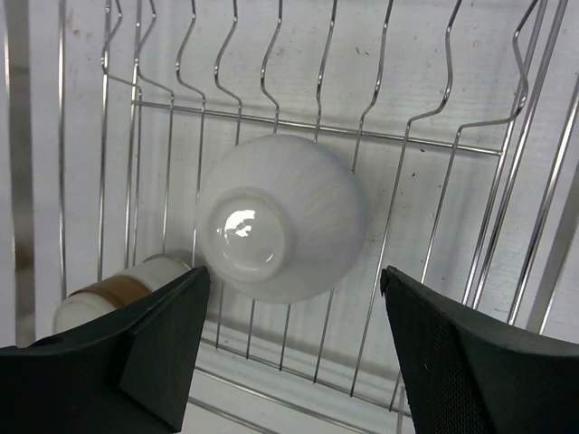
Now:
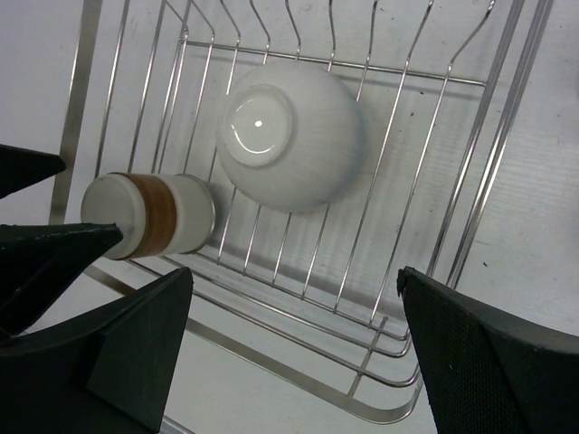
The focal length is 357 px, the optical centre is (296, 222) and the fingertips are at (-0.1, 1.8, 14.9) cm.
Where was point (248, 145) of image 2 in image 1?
[240, 261]
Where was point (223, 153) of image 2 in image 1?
[210, 262]
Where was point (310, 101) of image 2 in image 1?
[307, 201]
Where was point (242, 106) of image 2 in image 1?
[225, 214]
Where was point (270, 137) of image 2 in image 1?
[265, 251]
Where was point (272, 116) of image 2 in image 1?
[264, 226]
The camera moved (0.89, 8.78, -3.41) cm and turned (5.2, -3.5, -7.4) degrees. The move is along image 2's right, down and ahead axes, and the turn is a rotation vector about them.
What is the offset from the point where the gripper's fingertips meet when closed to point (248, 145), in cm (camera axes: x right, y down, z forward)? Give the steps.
Match in image 1: (240, 261)
Lens distortion: small
With the camera's turn undone = (240, 261) rotated by (-5.2, 3.5, 7.4) degrees = (255, 287)
Disparity in y = 287 - 145 = 142 px
Pixels from centre = 287 - 222 = 65 px
Depth = (focal length * move down - pixels from centre * move ahead) / disparity = (357 * 8.78 - 65 * (-3.41)) / 142 = (3134.46 - (-221.65)) / 142 = 3356.11 / 142 = 23.6 cm
Right of the camera = (x - centre x) * depth / focal length = (248 - 296) * 23.6 / 357 = -3.2 cm
Down from the camera = (y - centre y) * depth / focal length = (145 - 222) * 23.6 / 357 = -5.1 cm
Offset = (right, down, depth) - fingertips = (-3.2, -5.1, 23.6) - (-0.1, 1.8, 14.9) = (-3.1, -6.9, 8.7) cm
If I closed now, would that point be between the fingertips? no
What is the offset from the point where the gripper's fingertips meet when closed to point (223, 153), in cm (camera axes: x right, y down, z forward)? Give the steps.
Match in image 1: (210, 262)
Lens distortion: small
With the camera's turn undone = (210, 262) rotated by (-5.2, 3.5, 7.4) degrees = (225, 284)
Disparity in y = 284 - 153 = 131 px
Pixels from centre = 284 - 222 = 62 px
Depth = (focal length * move down - pixels from centre * move ahead) / disparity = (357 * 8.78 - 62 * (-3.41)) / 131 = (3134.46 - (-211.42)) / 131 = 3345.88 / 131 = 25.5 cm
Right of the camera = (x - centre x) * depth / focal length = (223 - 296) * 25.5 / 357 = -5.2 cm
Down from the camera = (y - centre y) * depth / focal length = (153 - 222) * 25.5 / 357 = -4.9 cm
Offset = (right, down, depth) - fingertips = (-5.2, -4.9, 25.5) - (-0.1, 1.8, 14.9) = (-5.1, -6.7, 10.6) cm
If I closed now, would that point be between the fingertips? no
